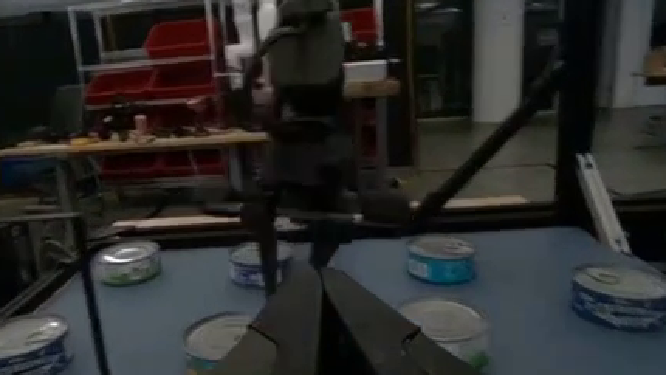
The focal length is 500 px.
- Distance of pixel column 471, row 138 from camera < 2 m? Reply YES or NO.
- NO
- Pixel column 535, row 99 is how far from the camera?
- Approximately 0.748 m
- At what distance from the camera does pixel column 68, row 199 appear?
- Approximately 3.261 m
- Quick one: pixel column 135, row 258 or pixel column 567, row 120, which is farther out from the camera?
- Pixel column 567, row 120
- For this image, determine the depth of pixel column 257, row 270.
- Approximately 0.601 m
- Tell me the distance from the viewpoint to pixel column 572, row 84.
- Approximately 0.741 m
